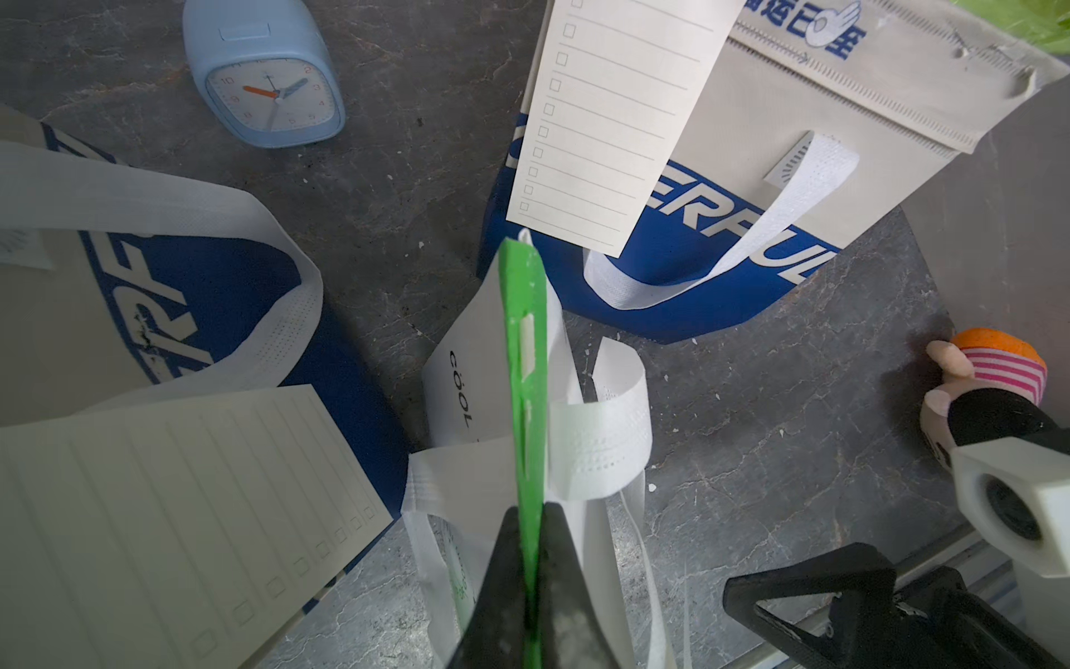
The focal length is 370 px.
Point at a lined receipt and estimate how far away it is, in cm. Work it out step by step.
Pixel: (630, 54)
Endpoints: (536, 80), (682, 130)
Size in pixels = √((682 − 536)² + (130 − 80)²) = 154 px
True size ≈ 6.9 cm
Distance = focal length × true size / size in pixels = 370 × 6.9 / 154 = 16.6 cm
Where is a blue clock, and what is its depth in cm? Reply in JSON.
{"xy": [265, 80], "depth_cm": 28.2}
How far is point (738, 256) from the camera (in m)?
0.211
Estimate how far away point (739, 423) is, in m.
0.385
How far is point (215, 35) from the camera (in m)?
0.256
